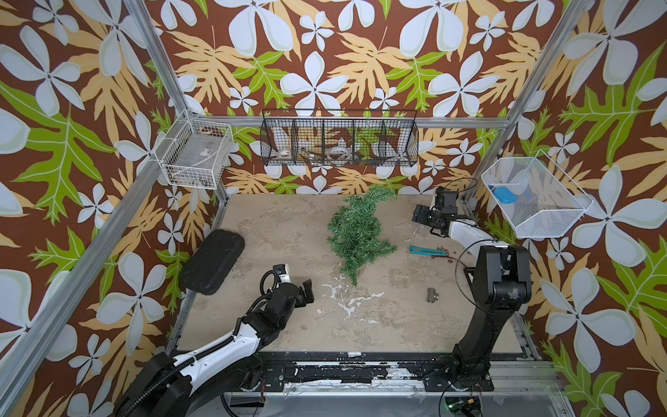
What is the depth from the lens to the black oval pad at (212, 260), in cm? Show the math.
Real span ≈ 16.5 cm
Opposite edges: (194, 249), (229, 272)
Span in pixels = sqrt((229 - 194)^2 + (272 - 249)^2) = 42 px
Focal length ≈ 250 px
Depth = focal length * real span / span in pixels = 250 * 16.5 / 42 = 98.2 cm
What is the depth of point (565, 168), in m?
0.734
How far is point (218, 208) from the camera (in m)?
1.241
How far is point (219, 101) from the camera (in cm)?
91.4
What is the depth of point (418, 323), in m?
0.866
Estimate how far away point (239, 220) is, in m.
1.147
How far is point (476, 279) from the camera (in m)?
0.569
